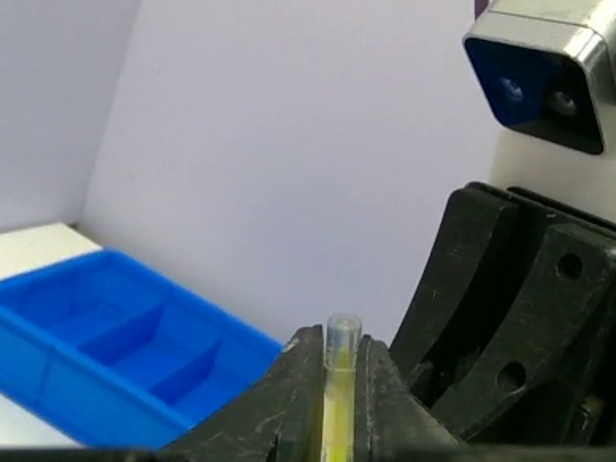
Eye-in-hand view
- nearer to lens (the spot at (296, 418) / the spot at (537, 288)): the spot at (296, 418)
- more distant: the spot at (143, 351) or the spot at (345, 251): the spot at (345, 251)
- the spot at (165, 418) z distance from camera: 526 mm
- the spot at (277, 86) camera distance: 834 mm
